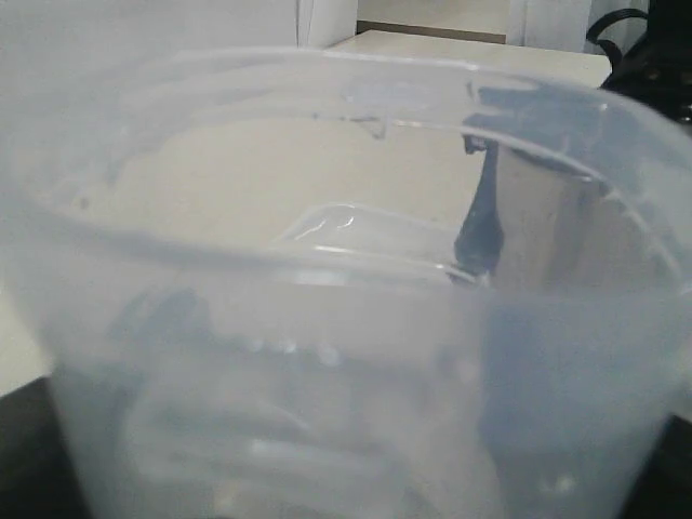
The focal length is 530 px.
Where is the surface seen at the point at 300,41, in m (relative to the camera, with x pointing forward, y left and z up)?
(0.783, 0.064, 0.284)

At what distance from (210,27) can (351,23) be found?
13.78 inches

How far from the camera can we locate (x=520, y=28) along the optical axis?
2.870 ft

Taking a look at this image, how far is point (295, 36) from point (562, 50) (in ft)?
1.415

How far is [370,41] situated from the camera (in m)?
0.887

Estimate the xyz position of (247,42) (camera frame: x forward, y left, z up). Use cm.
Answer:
(67.8, 12.3, 24.4)

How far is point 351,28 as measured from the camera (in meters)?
0.905

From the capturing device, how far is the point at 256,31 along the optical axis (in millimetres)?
693

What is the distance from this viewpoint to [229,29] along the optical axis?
64.6cm

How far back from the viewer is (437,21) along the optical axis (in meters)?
1.068

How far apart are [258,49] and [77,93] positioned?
0.273m

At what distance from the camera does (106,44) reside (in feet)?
1.639

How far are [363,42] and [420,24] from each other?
22.5 cm

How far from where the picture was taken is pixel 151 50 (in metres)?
0.548

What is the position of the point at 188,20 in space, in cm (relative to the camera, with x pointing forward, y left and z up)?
(58.4, 16.9, 23.4)

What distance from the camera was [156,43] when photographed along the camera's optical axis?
552 mm
